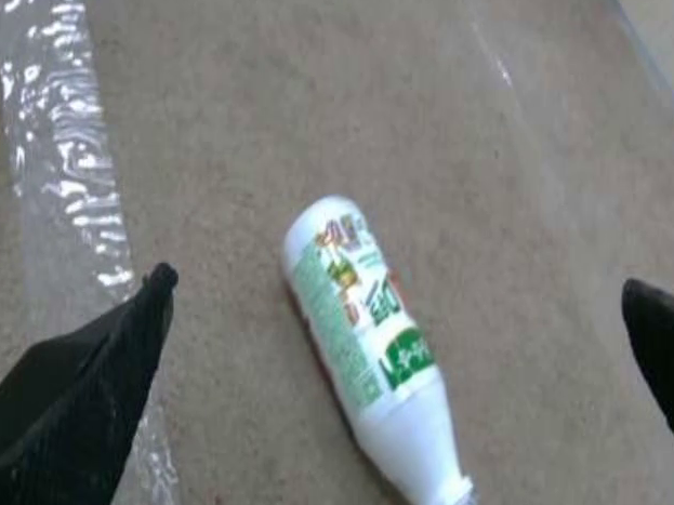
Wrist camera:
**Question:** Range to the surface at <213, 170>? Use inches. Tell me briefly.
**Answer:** About 13 inches from the camera.

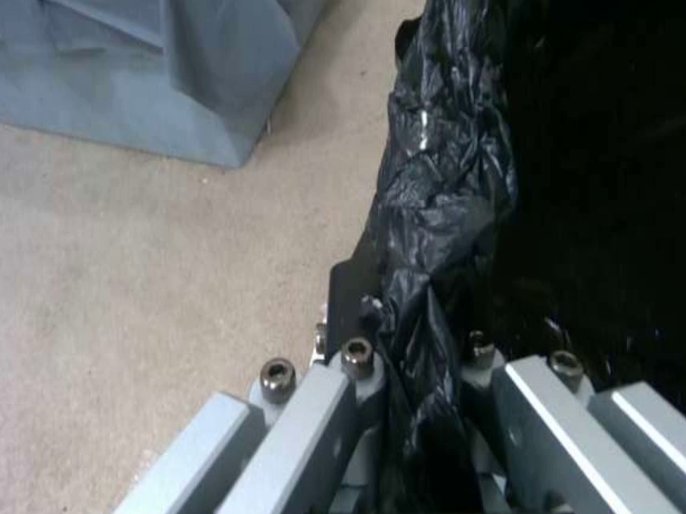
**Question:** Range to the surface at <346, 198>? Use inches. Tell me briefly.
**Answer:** About 22 inches from the camera.

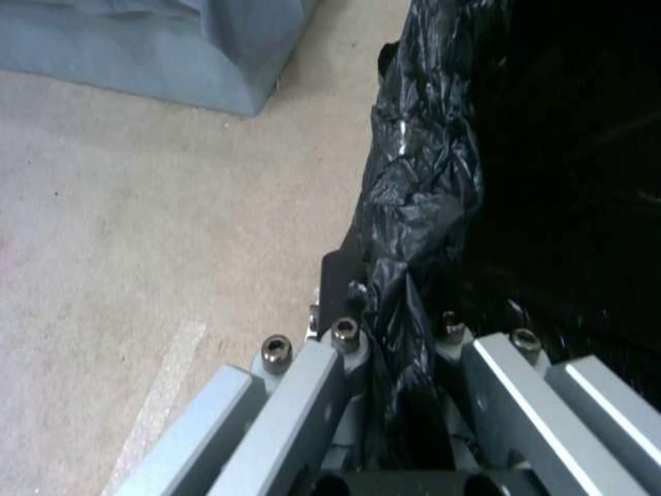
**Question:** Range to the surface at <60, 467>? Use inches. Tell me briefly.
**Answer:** About 18 inches from the camera.

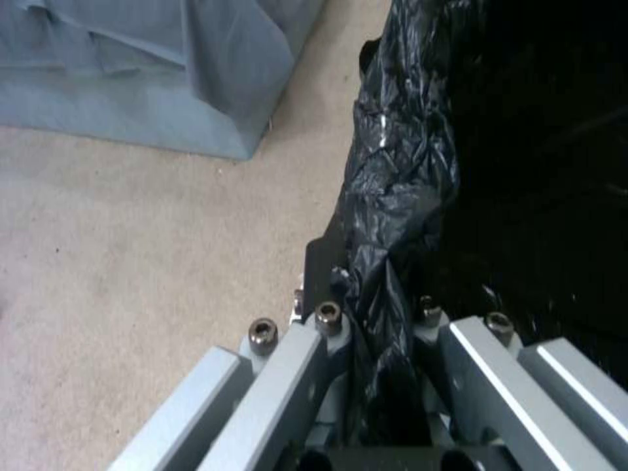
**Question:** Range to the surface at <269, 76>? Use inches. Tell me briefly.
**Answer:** About 20 inches from the camera.

